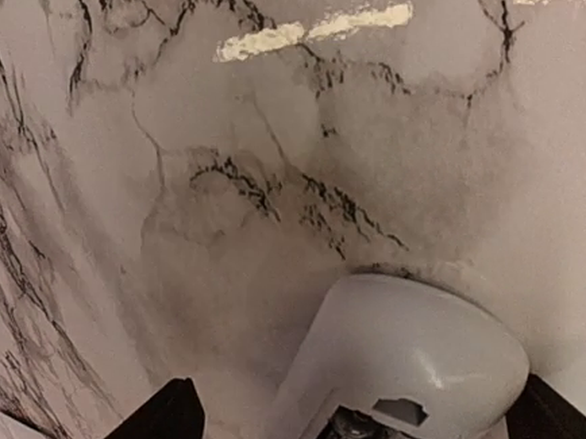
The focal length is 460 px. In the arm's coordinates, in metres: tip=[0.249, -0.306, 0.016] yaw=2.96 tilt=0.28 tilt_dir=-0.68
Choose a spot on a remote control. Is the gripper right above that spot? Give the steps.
Remote control: pixel (411, 357)
Where the gripper would land: (353, 405)
Error right in the picture ≈ 0.012 m
Error up in the picture ≈ 0.021 m
Picture right, in the arm's axes = (cos(yaw), sin(yaw)) = (cos(2.96), sin(2.96)) = (-0.984, 0.181)
Picture up, in the arm's axes = (-sin(yaw), cos(yaw)) = (-0.181, -0.984)
Move = error right · picture right + error up · picture up = 0.012 · (-0.984, 0.181) + 0.021 · (-0.181, -0.984) = (-0.016, -0.018) m
Goal = tip + move = (0.249, -0.306) + (-0.016, -0.018) = (0.233, -0.324) m
Distance to move = √((-0.016)² + (-0.018)²) = 0.024 m
Lined up (within 0.02 m)? 0.024 ≥ 0.02, so no
